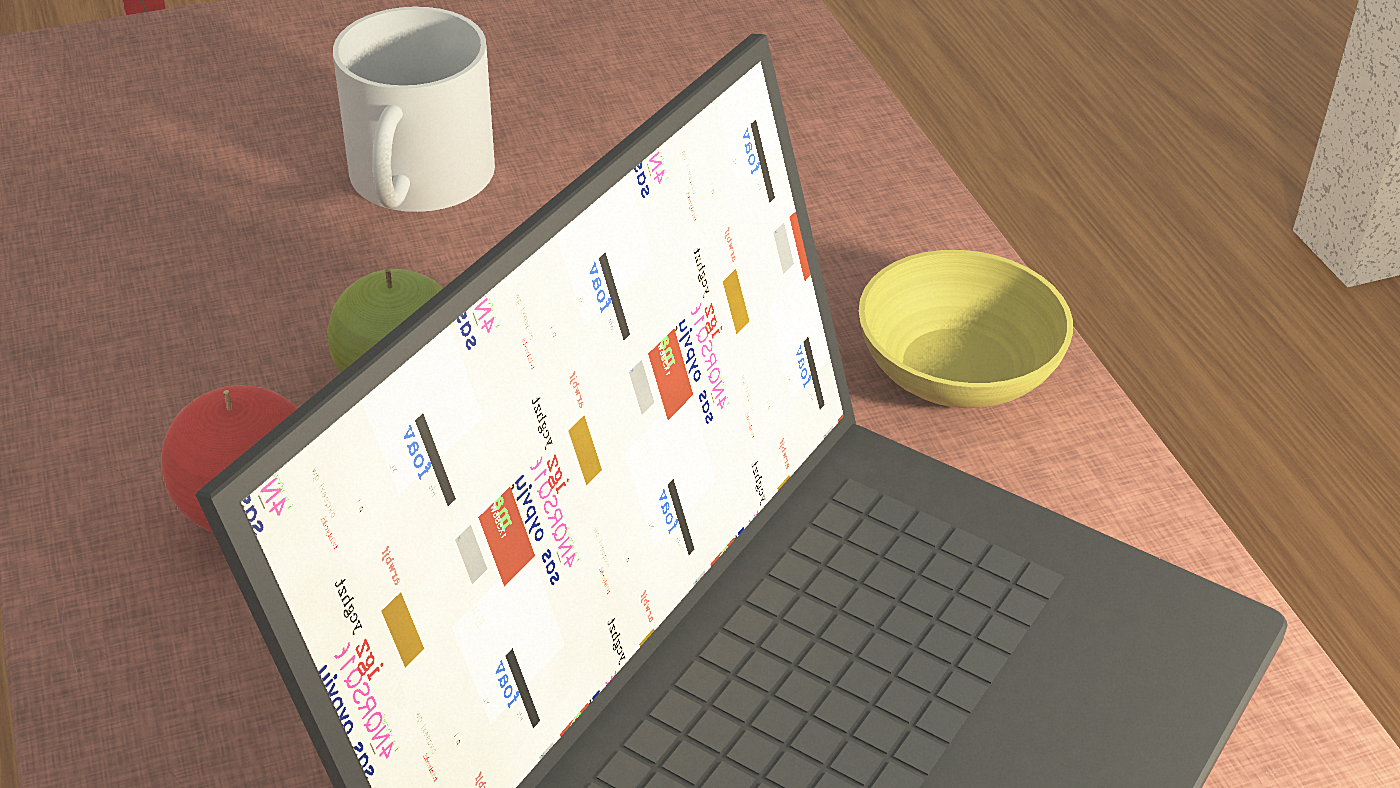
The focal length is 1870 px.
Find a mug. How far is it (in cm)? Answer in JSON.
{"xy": [420, 123], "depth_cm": 101.8}
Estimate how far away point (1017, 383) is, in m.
0.90
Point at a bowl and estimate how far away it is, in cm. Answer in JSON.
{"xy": [964, 327], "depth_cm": 98.3}
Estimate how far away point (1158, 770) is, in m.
0.77
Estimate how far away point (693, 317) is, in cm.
79.5
